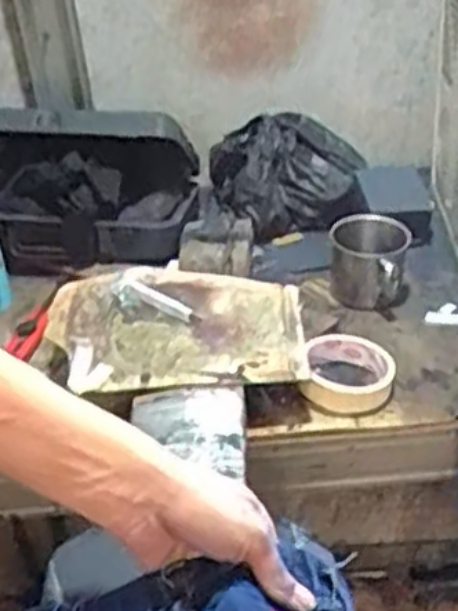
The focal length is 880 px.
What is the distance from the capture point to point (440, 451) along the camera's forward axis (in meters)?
0.828

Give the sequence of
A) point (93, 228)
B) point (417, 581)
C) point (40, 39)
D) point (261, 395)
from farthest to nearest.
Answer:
point (417, 581) → point (40, 39) → point (93, 228) → point (261, 395)

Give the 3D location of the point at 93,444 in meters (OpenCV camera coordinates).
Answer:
(-0.080, 0.082, 0.519)

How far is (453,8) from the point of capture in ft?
3.150

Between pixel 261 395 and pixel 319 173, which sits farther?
pixel 319 173

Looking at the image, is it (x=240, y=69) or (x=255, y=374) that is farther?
(x=240, y=69)

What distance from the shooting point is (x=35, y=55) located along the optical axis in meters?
1.239

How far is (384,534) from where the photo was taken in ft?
5.461

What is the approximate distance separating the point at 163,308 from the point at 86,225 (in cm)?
20.5

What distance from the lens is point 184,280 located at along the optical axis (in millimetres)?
920

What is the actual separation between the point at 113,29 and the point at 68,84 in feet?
0.326

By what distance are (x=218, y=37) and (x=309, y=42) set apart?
0.403ft

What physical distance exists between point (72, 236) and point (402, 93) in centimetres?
55.6

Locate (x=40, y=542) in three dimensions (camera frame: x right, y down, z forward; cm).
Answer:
(-34.1, 43.0, 158.3)

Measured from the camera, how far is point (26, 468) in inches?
20.31

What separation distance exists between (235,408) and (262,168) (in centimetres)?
41.0

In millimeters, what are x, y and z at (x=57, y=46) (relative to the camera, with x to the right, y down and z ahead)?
(-233, -350, 1236)

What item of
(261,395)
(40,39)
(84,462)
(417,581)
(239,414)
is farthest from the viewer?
(417,581)

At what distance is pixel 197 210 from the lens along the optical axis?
3.844 ft

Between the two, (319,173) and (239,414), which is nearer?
(239,414)

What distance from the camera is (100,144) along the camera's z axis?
102.1cm

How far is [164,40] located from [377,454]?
0.687 metres

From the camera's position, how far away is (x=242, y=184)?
1.087m
